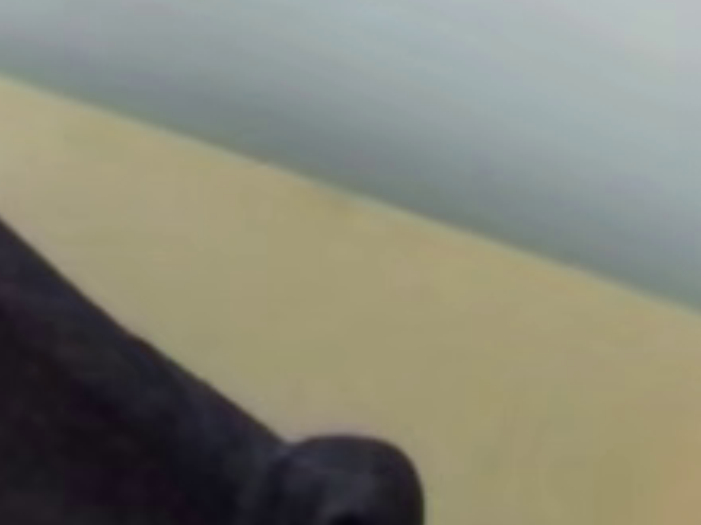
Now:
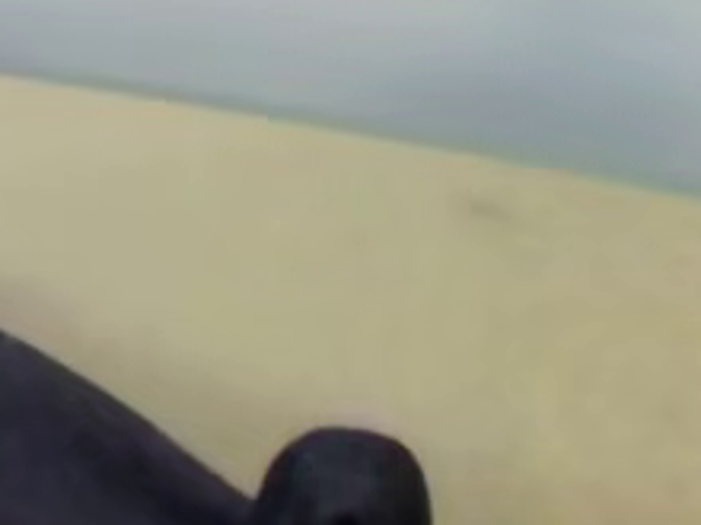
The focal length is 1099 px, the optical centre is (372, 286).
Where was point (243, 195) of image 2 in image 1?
[574, 351]
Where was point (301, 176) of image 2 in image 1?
[625, 340]
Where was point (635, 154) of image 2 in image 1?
out of view
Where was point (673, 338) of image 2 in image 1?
out of view
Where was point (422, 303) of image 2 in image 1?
out of view
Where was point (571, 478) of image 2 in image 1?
out of view
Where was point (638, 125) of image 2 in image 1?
out of view
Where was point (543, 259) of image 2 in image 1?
out of view
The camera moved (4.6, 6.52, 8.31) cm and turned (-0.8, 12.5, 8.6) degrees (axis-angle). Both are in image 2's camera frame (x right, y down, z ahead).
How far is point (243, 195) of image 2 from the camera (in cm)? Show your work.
Match in image 1: (574, 351)
Lens distortion: small
With the camera's turn undone = (574, 351) rotated by (0.8, -12.5, -8.6) degrees = (339, 322)
Shift in y = 322 − 195 = 127 px
Pixels from centre = 322 − 286 = 36 px
Depth = (focal length × move down − pixels from centre × move ahead) ÷ shift = (1099 × 6.52 − 36 × 8.31) ÷ 127 = (7165.48 − 299.16) ÷ 127 = 6866.32 ÷ 127 = 54.1 cm
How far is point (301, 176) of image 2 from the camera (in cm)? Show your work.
Match in image 1: (625, 340)
Lens distortion: small
With the camera's turn undone = (625, 340) rotated by (0.8, -12.5, -8.6) degrees = (386, 304)
Shift in y = 304 − 176 = 128 px
Pixels from centre = 304 − 286 = 18 px
Depth = (focal length × move down − pixels from centre × move ahead) ÷ shift = (1099 × 6.52 − 18 × 8.31) ÷ 128 = (7165.48 − 149.58) ÷ 128 = 7015.9 ÷ 128 = 54.8 cm
